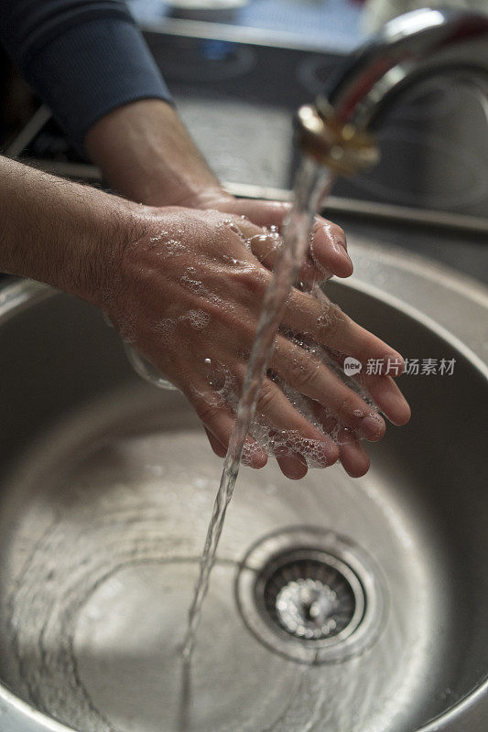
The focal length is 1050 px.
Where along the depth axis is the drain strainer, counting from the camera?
It's about 0.766 meters away.
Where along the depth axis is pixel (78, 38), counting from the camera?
It's about 0.816 meters away.
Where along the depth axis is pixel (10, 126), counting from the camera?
It's about 0.974 meters away.
